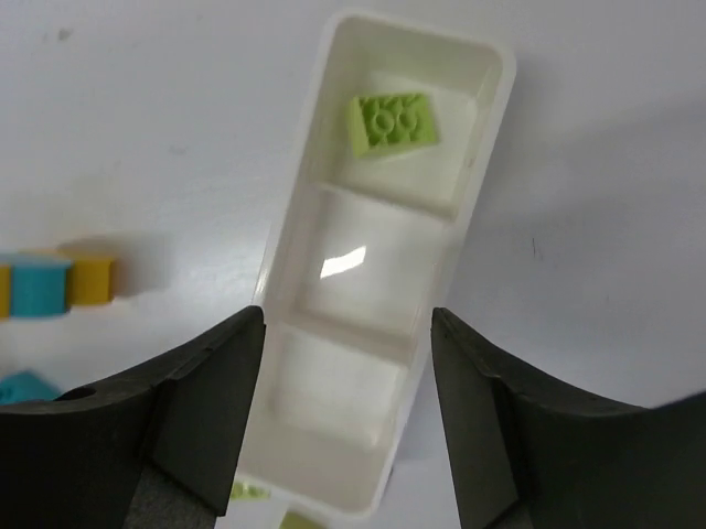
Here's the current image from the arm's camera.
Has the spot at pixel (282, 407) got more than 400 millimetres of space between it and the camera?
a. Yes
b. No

b

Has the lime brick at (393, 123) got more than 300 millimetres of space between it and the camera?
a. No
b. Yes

a

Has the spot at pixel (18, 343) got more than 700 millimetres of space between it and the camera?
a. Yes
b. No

b

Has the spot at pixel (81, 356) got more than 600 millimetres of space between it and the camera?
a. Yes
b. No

b

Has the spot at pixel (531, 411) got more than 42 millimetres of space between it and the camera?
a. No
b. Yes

b

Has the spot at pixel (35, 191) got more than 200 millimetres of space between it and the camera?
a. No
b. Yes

b

